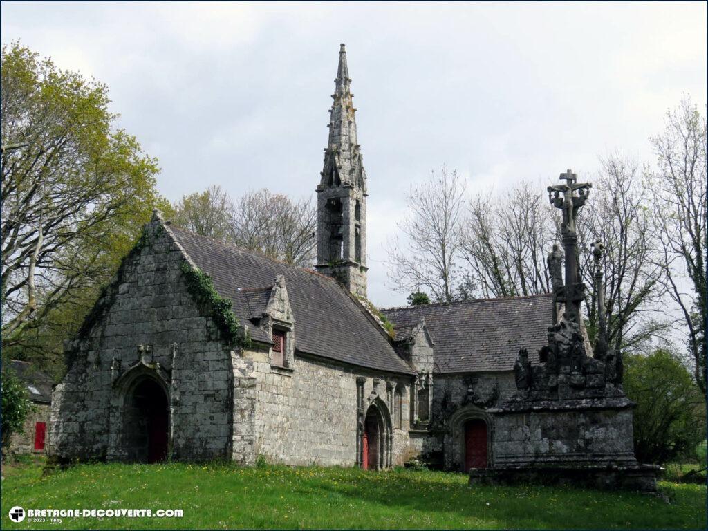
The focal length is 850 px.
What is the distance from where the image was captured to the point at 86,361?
23.4 metres

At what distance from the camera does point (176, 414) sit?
21.7 m

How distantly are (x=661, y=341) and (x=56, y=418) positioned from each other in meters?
25.9

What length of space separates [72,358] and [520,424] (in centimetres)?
1254

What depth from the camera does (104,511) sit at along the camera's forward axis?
14.0 m

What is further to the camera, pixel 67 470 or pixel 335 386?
pixel 335 386

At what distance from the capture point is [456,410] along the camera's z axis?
29828 millimetres

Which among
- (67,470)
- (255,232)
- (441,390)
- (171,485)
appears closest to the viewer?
(171,485)

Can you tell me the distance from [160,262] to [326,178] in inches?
482

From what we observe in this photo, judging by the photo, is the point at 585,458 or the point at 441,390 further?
the point at 441,390

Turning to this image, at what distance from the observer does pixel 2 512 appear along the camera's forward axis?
46.3 ft

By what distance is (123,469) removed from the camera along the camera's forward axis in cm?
1967

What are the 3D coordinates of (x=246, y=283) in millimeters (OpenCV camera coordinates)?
(-3150, 537, 24875)

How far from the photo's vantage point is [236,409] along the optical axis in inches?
823

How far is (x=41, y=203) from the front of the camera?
28766 mm

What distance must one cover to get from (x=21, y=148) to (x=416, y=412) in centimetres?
1584

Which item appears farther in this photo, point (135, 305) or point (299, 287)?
point (299, 287)

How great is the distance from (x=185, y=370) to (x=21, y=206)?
1049cm

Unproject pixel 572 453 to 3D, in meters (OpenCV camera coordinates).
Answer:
(4.64, 3.99, 18.00)

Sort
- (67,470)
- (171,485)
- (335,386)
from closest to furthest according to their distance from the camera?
1. (171,485)
2. (67,470)
3. (335,386)

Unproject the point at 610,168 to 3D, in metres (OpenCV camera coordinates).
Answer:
(11.21, -4.24, 37.06)

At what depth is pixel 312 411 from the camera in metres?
24.0

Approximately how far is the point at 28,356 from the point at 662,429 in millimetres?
25202
